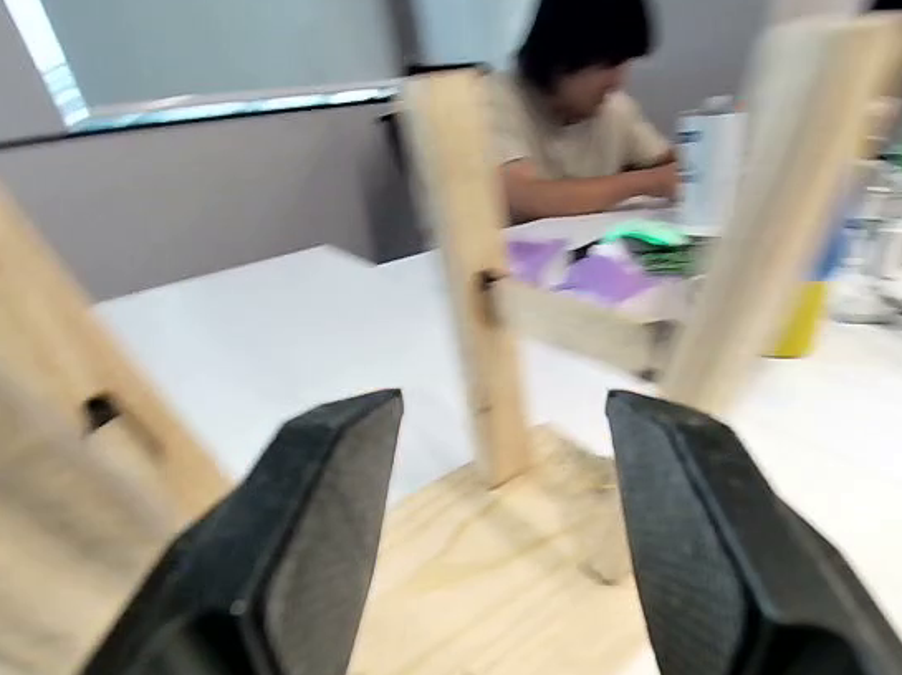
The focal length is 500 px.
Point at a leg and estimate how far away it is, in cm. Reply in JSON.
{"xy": [465, 277], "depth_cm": 23.5}
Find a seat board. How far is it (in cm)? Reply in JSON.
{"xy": [484, 593], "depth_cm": 25.8}
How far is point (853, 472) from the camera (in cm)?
32.2
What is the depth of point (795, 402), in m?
0.393
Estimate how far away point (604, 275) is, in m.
0.487
